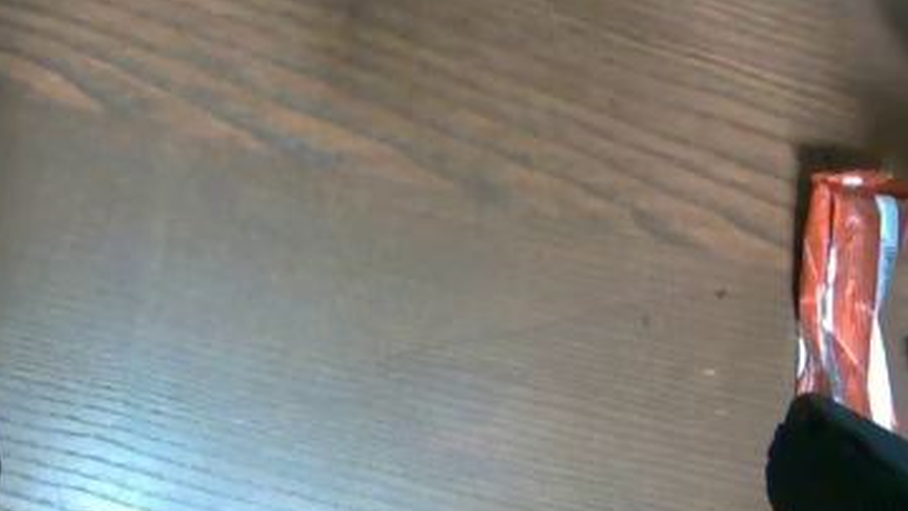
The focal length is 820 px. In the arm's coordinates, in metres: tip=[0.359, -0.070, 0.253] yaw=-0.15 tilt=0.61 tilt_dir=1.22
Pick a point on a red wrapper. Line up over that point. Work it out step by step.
Red wrapper: pixel (866, 202)
Going straight down, the gripper lands at: (293, 313)
Error right in the picture: about 0.252 m
Error up in the picture: about 0.049 m
Picture right, in the arm's axes = (cos(yaw), sin(yaw)) = (cos(-0.15), sin(-0.15)) = (0.989, -0.149)
Picture up, in the arm's axes = (-sin(yaw), cos(yaw)) = (0.149, 0.989)
Move = error right * picture right + error up * picture up = 0.252 * (0.989, -0.149) + 0.049 * (0.149, 0.989) = (0.257, 0.011) m
New position = tip + move = (0.359, -0.070) + (0.257, 0.011) = (0.616, -0.059) m
Length of the move = sqrt(0.257^2 + 0.011^2) = 0.257 m
Lined up before the move (within 0.02 m)? 0.257 >= 0.02, so no
